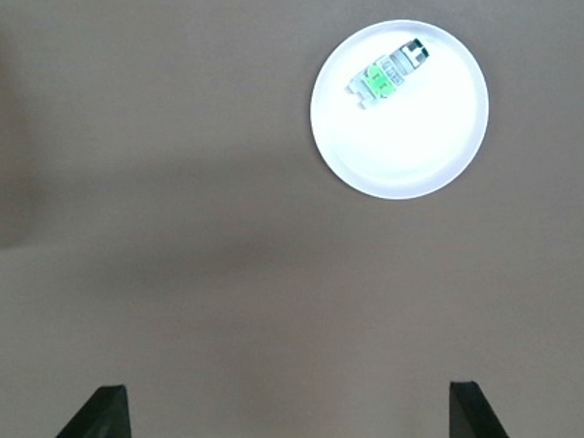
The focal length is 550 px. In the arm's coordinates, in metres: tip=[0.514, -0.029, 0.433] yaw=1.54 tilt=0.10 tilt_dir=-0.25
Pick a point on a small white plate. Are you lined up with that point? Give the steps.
Small white plate: pixel (400, 148)
Where the gripper would land: (319, 165)
Offset right in the image ≈ 0.087 m
Offset up in the image ≈ 0.019 m
Image right, in the arm's axes = (cos(yaw), sin(yaw)) = (cos(1.54), sin(1.54)) = (0.031, 1.000)
Image up, in the arm's axes = (-sin(yaw), cos(yaw)) = (-1.000, 0.031)
Move = offset right · image right + offset up · image up = 0.087 · (0.031, 1.000) + 0.019 · (-1.000, 0.031) = (-0.016, 0.088) m
Goal = tip + move = (0.514, -0.029) + (-0.016, 0.088) = (0.498, 0.059) m
Length of the move = √((-0.016)² + 0.088²) = 0.089 m
Lined up (within 0.02 m)? 0.089 ≥ 0.02, so no
